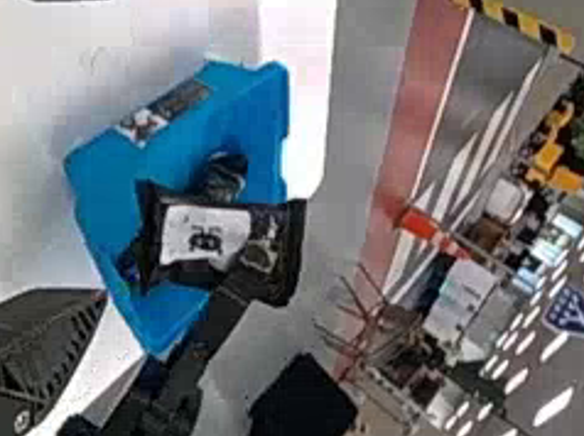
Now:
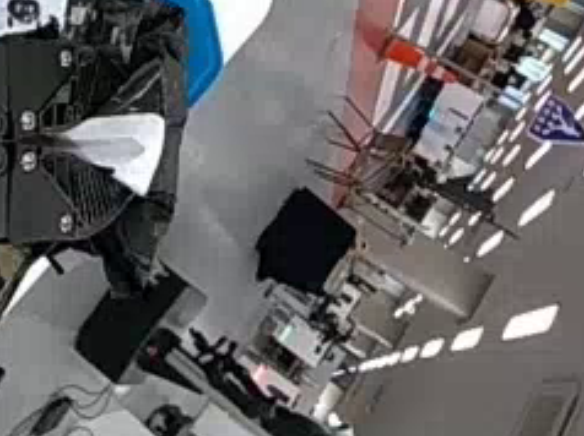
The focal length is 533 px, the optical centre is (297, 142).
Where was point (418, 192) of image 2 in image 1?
[425, 373]
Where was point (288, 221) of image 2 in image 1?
[287, 389]
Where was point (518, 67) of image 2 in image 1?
[533, 250]
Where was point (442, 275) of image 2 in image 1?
out of view
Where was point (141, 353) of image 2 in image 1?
out of view
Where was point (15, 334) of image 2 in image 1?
out of view
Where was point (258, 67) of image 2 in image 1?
hidden
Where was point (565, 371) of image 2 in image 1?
out of view
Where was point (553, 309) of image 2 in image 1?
out of view
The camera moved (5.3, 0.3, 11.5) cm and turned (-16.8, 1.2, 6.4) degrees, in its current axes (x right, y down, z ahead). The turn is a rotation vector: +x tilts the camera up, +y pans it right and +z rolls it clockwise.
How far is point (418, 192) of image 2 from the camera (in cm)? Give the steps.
Match in image 1: (425, 373)
Lens distortion: small
Without the rotation = (425, 373) rotated by (16.8, -1.2, -6.4) degrees = (419, 190)
Parallax in y = 190 − 192 = -2 px, too small to triangulate
Estimated depth ≈ 734.4 cm
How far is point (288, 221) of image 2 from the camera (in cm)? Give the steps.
Match in image 1: (287, 389)
Lens distortion: small
Without the rotation = (287, 389) rotated by (16.8, -1.2, -6.4) degrees = (294, 218)
Parallax in x = 294 − 288 = 6 px, too small to triangulate
Estimated depth ≈ 465.3 cm
